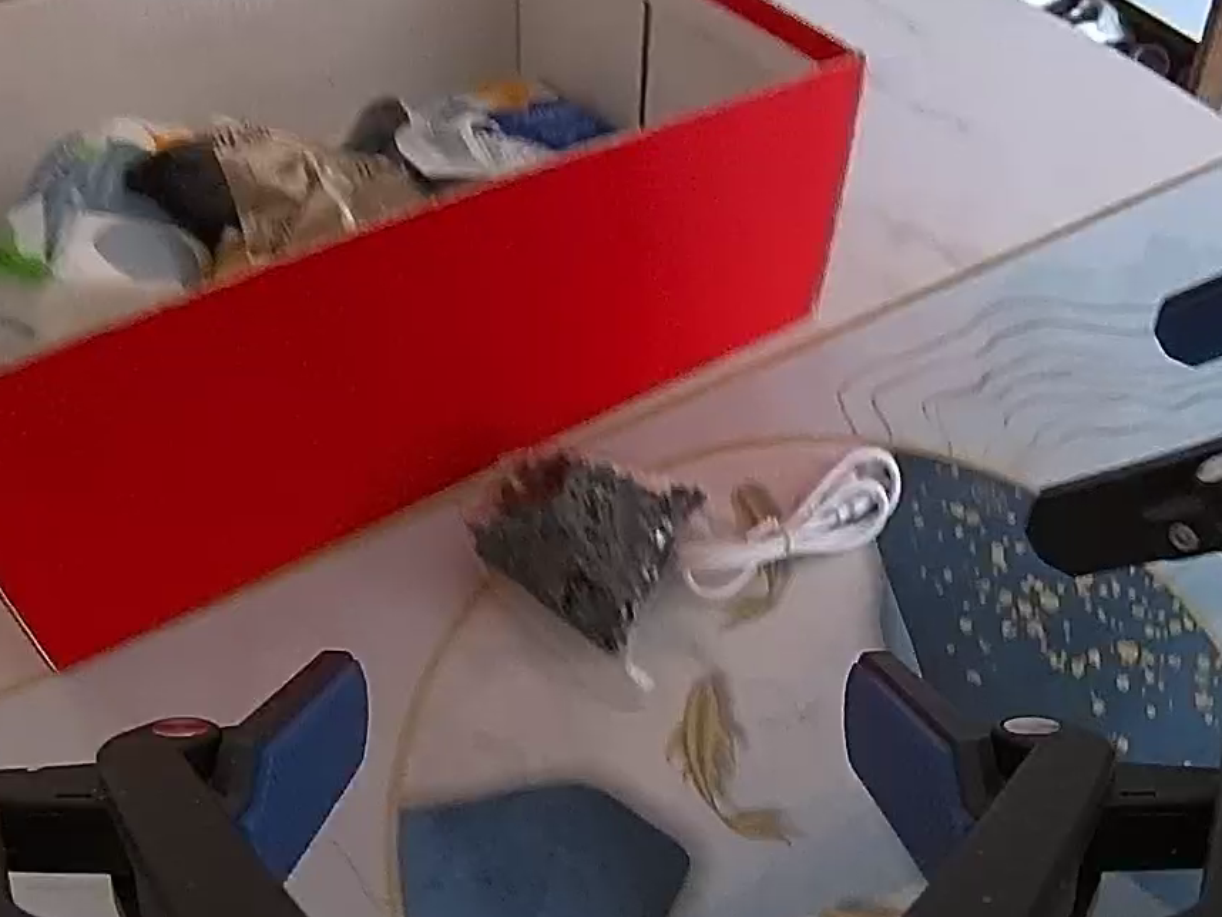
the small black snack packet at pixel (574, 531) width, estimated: 5.4 centimeters
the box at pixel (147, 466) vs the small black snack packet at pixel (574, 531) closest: the box
